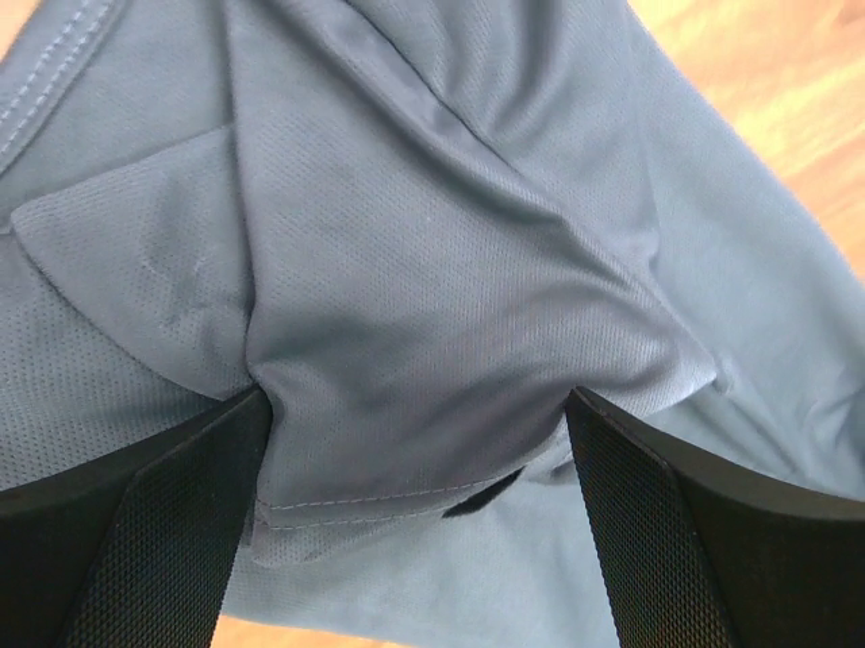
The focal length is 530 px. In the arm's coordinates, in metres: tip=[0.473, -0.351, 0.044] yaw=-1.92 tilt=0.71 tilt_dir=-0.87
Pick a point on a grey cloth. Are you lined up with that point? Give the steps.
Grey cloth: pixel (419, 216)
Going straight down, the gripper lands at: (402, 386)
Gap right in the image ≈ 0.007 m
Gap up in the image ≈ 0.049 m
Image right, in the arm's axes = (cos(yaw), sin(yaw)) = (cos(-1.92), sin(-1.92)) = (-0.342, -0.940)
Image up, in the arm's axes = (-sin(yaw), cos(yaw)) = (0.940, -0.342)
Move = gap right × image right + gap up × image up = 0.007 × (-0.342, -0.940) + 0.049 × (0.940, -0.342) = (0.044, -0.023) m
New position = tip + move = (0.473, -0.351) + (0.044, -0.023) = (0.517, -0.374) m
Distance to move = √(0.044² + (-0.023)²) = 0.050 m
Lined up (within 0.02 m)? 0.050 ≥ 0.02, so no
